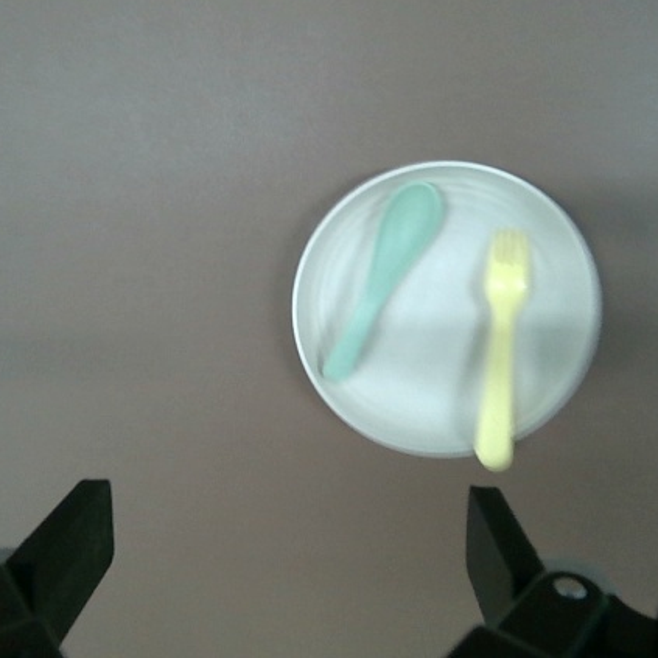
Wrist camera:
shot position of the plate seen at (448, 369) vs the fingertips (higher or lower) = Higher.
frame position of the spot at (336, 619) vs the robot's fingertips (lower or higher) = Lower.
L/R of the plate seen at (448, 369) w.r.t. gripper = Right.
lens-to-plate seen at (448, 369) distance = 0.426 meters.
